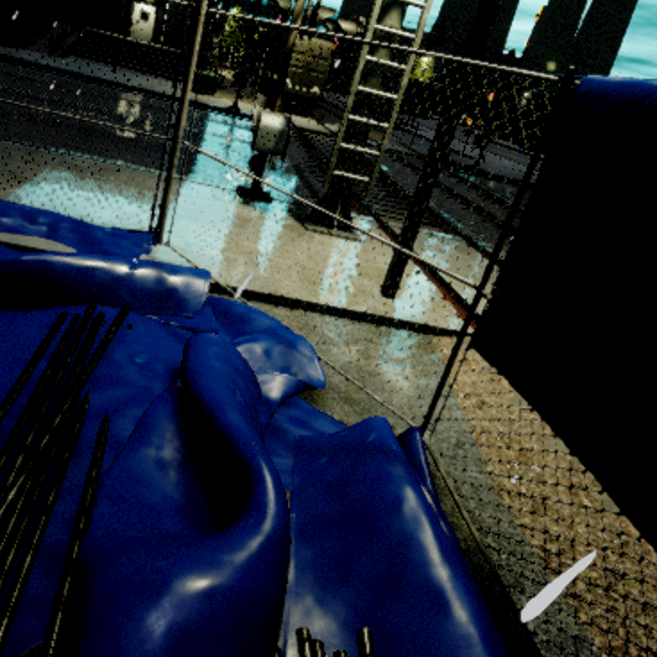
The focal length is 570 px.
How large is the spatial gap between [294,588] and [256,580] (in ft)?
2.43

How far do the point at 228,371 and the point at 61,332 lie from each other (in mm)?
1714

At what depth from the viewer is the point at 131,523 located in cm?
325

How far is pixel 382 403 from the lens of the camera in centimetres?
545

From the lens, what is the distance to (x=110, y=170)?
1020cm

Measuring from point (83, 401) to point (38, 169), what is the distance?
6.67 metres

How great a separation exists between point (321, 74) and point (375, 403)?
29466mm

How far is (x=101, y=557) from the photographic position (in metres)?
2.81

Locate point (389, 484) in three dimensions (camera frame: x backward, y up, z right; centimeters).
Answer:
(-399, -102, 38)

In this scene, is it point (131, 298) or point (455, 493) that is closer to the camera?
point (455, 493)

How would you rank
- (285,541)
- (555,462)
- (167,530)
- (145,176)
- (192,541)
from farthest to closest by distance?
(145,176) → (555,462) → (167,530) → (285,541) → (192,541)

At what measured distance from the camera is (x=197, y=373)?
4.29 metres

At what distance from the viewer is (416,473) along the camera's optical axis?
14.8 feet

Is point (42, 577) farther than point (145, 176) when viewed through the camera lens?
No

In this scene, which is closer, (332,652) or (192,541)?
(192,541)

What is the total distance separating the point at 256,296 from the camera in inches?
279

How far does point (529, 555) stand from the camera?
4518 millimetres

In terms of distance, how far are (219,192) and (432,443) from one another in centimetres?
733

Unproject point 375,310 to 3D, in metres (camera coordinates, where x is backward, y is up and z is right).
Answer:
(-7.61, 0.26, 0.57)

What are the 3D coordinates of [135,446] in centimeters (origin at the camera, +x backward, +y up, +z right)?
(-389, -80, -134)

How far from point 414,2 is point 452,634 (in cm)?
870

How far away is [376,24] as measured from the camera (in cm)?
899

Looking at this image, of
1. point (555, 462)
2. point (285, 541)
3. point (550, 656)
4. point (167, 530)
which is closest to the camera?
point (285, 541)
